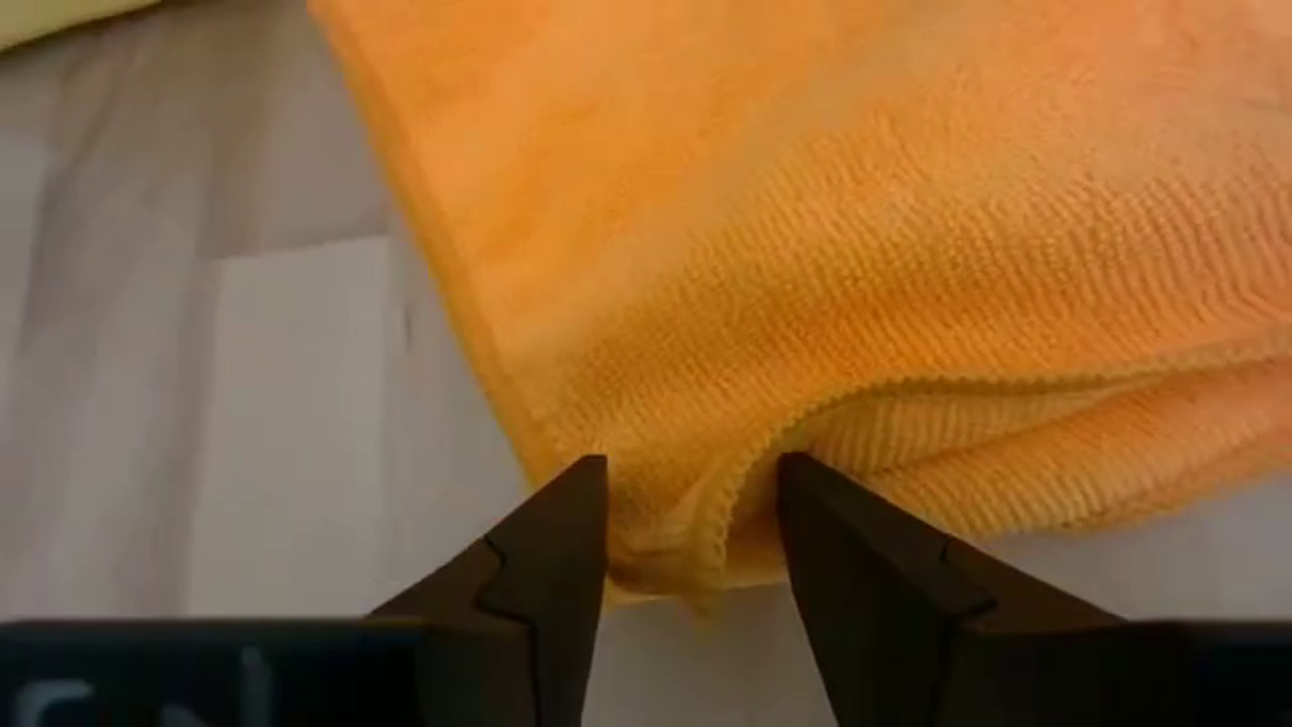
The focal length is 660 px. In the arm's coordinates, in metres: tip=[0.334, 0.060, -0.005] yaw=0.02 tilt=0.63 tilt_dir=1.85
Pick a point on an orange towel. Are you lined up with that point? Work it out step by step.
Orange towel: pixel (869, 241)
Going straight down, the gripper lands at: (705, 478)
Error right in the picture ≈ 0.027 m
Error up in the picture ≈ 0.034 m
Picture right, in the arm's axes = (cos(yaw), sin(yaw)) = (cos(0.02), sin(0.02)) = (1.000, 0.020)
Picture up, in the arm's axes = (-sin(yaw), cos(yaw)) = (-0.020, 1.000)
Move = error right × picture right + error up × picture up = 0.027 × (1.000, 0.020) + 0.034 × (-0.020, 1.000) = (0.026, 0.035) m
Target = tip + move = (0.334, 0.060) + (0.026, 0.035) = (0.360, 0.095) m
Length of the move = √(0.026² + 0.035²) = 0.044 m
Lined up (within 0.02 m)? 0.044 ≥ 0.02, so no
